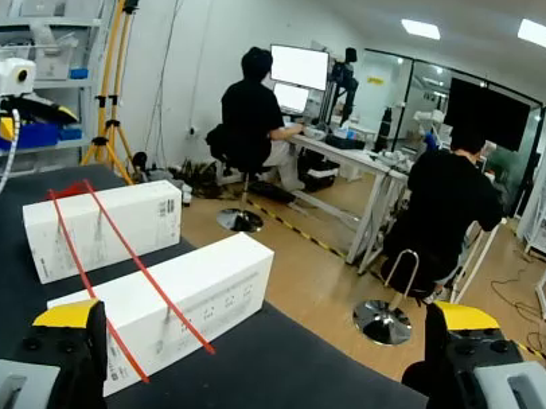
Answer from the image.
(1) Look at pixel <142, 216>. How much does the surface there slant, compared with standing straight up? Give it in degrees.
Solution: 0°
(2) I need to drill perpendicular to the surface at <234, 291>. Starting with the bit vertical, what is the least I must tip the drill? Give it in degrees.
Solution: 90°
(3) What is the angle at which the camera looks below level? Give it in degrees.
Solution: 24°
